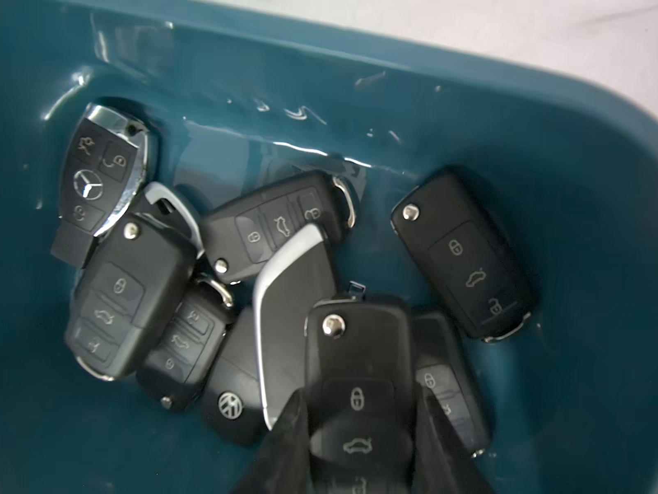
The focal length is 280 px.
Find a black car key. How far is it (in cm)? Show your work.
Pixel: (463, 256)
Edge pixels: (416, 188), (515, 331)
Size in pixels = √((515 - 416)² + (331 - 188)²) = 174 px
Actual size ≈ 6.7 cm
Depth = focal length × actual size / size in pixels = 280 × 6.7 / 174 = 10.8 cm
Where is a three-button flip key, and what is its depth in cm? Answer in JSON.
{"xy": [172, 373], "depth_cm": 13.0}
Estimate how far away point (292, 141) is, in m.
0.13
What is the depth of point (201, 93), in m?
0.11
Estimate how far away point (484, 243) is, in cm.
10.7
